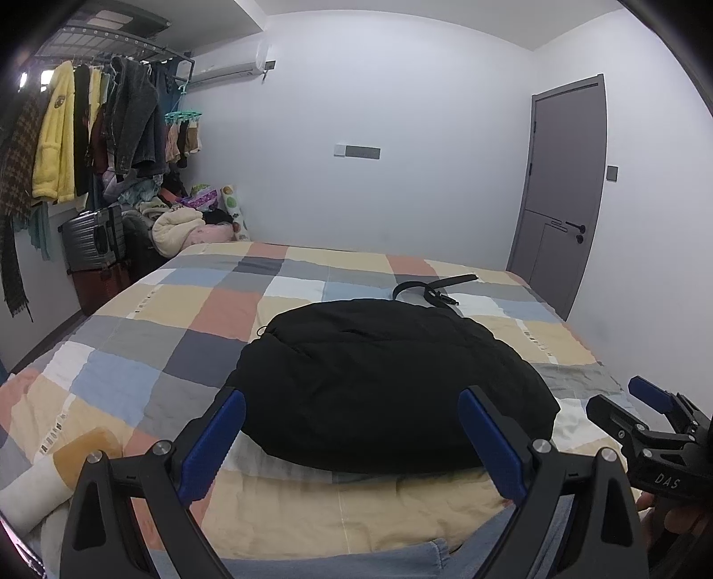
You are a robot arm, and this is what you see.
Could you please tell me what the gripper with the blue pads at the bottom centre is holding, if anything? It isn't holding anything, as its jaws are open.
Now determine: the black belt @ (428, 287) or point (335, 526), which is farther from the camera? The black belt @ (428, 287)
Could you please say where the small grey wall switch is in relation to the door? To the right of the door
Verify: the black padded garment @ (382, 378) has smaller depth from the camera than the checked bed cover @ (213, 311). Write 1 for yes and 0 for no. 1
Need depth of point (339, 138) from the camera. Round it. 177 cm
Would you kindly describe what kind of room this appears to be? It appears to be a bedroom with white walls.
